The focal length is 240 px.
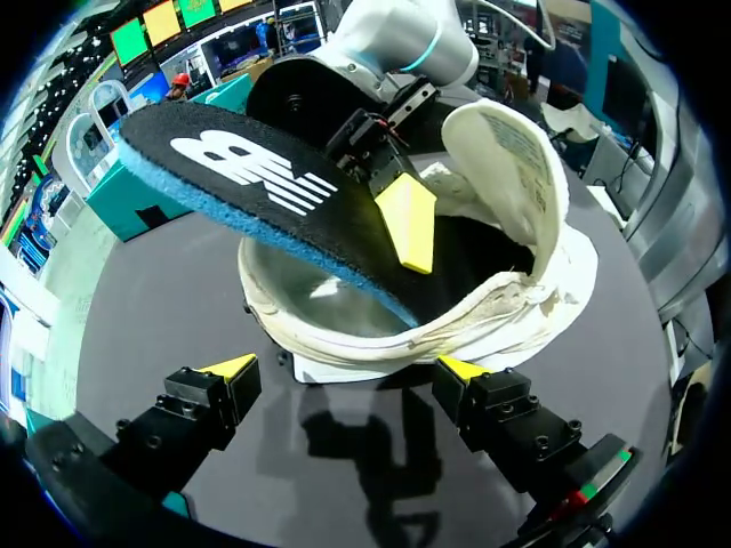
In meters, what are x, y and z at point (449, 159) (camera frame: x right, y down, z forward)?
(0.133, -0.166, 0.306)

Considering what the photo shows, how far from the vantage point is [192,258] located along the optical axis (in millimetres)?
265

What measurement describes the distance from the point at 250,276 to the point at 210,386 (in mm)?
53

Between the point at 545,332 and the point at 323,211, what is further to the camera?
the point at 545,332

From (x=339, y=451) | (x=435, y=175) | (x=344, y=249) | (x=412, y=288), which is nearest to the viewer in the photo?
(x=344, y=249)

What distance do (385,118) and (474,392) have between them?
150 mm

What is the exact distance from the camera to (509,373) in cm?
7.3

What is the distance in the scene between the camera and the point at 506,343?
0.404 feet

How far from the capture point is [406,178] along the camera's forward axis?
100 mm

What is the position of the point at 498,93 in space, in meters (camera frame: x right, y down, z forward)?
(1.545, -1.975, 1.746)

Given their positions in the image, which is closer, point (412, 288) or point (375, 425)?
point (412, 288)

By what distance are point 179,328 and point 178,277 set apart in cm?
7.6

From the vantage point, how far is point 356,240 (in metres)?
0.08

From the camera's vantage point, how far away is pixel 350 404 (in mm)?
163

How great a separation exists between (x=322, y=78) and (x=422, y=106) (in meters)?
0.06

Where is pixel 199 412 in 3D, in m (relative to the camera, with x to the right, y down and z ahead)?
(-0.047, 0.042, 0.052)

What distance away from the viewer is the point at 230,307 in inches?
8.63

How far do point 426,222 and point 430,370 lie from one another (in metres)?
0.12

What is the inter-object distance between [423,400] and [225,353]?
17.7 cm

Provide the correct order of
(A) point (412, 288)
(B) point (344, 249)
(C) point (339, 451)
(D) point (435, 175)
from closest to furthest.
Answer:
(B) point (344, 249) → (A) point (412, 288) → (D) point (435, 175) → (C) point (339, 451)

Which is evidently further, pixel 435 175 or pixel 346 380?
pixel 346 380

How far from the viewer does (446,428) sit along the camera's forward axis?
143mm

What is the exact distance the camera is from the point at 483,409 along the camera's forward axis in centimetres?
6.2
